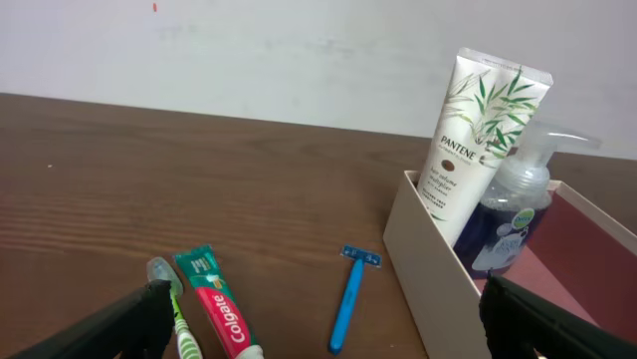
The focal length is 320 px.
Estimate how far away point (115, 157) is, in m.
0.430
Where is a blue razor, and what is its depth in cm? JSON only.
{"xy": [363, 257], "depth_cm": 33.4}
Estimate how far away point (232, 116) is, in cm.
59.3
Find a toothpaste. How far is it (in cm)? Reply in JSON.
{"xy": [197, 264], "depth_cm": 28.5}
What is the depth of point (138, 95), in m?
0.559
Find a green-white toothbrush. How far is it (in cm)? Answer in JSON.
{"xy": [160, 270], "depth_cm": 26.1}
